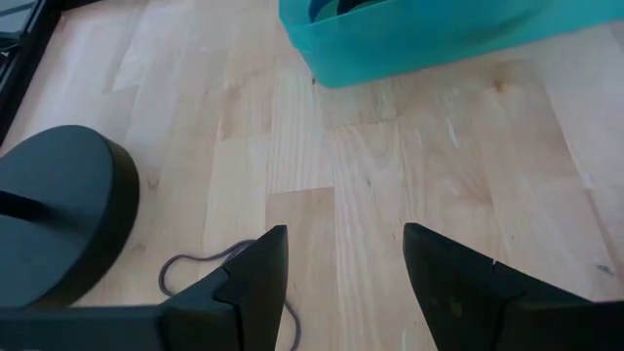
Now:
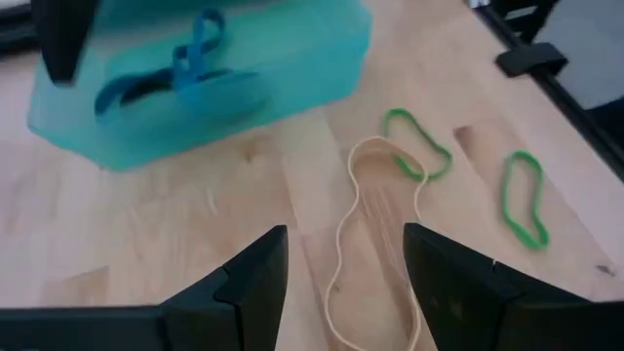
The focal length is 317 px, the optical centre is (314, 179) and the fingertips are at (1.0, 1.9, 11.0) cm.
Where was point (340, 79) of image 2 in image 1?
out of view
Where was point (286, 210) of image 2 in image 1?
[559, 154]
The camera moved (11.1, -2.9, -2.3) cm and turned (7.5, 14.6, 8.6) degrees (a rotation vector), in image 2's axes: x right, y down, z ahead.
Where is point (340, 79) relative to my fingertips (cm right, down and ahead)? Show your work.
Same point in image 1: out of view, so can't triangulate
Depth by eye: about 26.0 cm
Right of the camera = (x - centre x) * depth / focal length = (340 - 314) * 26.0 / 317 = 2.1 cm
Down from the camera = (y - centre y) * depth / focal length = (79 - 179) * 26.0 / 317 = -8.2 cm
Offset = (right, down, depth) - fingertips = (2.1, -8.2, 26.0) - (1.0, 1.9, 11.0) = (1.1, -10.1, 15.0) cm
If I closed now, would that point be between the fingertips? no
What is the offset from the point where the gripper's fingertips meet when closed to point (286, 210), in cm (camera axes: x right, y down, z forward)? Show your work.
Same point in image 1: (559, 154)
Lens distortion: small
Corrected for the turn = (559, 154) rotated by (-7.5, -14.6, -8.6) degrees = (446, 171)
Shift in x = 446 - 286 = 160 px
Pixels from centre = 446 - 314 = 132 px
Depth = (focal length * move right - pixels from centre * move ahead) / shift = (317 * 11.1 - 132 * (-2.3)) / 160 = (3518.7 - (-303.6)) / 160 = 3822.3 / 160 = 23.9 cm
Right of the camera = (x - centre x) * depth / focal length = (286 - 314) * 23.9 / 317 = -2.1 cm
Down from the camera = (y - centre y) * depth / focal length = (210 - 179) * 23.9 / 317 = 2.3 cm
Offset = (right, down, depth) - fingertips = (-2.1, 2.3, 23.9) - (1.0, 1.9, 11.0) = (-3.1, 0.4, 12.9) cm
If I closed now, would that point be between the fingertips? no
